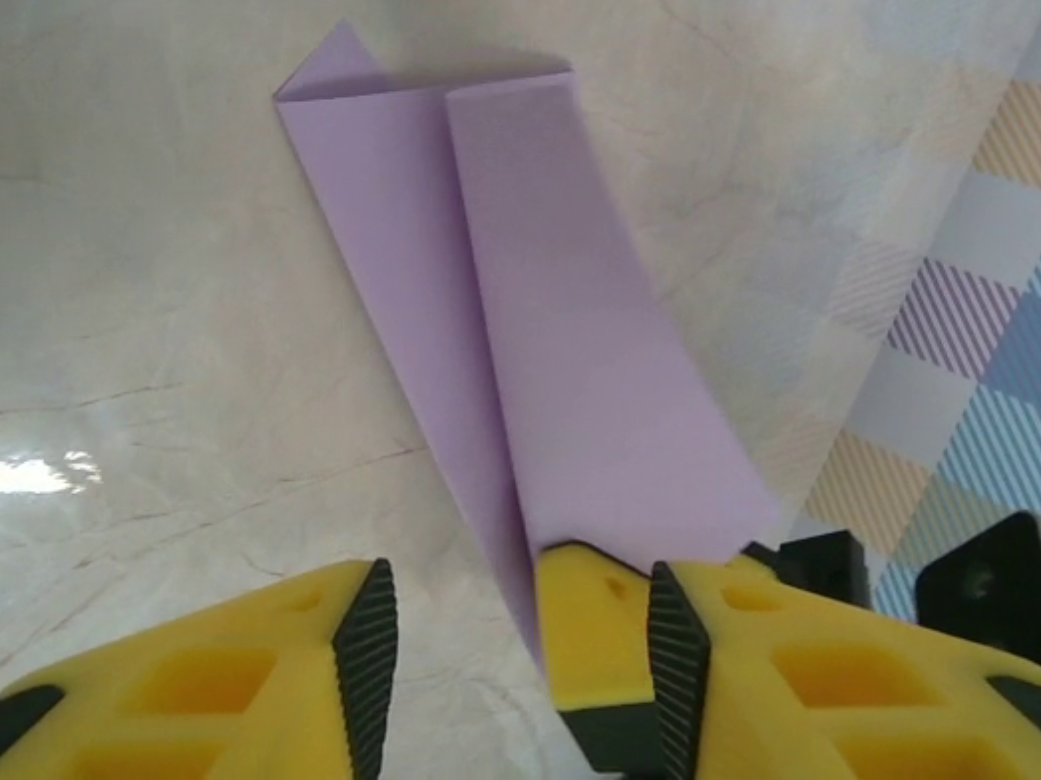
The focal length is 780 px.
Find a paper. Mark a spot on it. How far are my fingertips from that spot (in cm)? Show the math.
Where the fingertips would meet: at (520, 600), depth ~ 9.3 cm
Paper: at (620, 482), depth ~ 17.8 cm
Ahead = object depth - fingertip depth = 17.8 - 9.3 = 8.5 cm
Right of the fingertips ~ 2.3 cm
Down from the fingertips ~ 0.5 cm
Total distance = sqrt(ahead**2 + right**2 + down**2) = sqrt(8.5**2 + 2.3**2 + 0.5**2) = 8.8 cm
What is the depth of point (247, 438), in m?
0.149
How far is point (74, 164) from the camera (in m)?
0.105
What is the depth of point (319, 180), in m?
0.138
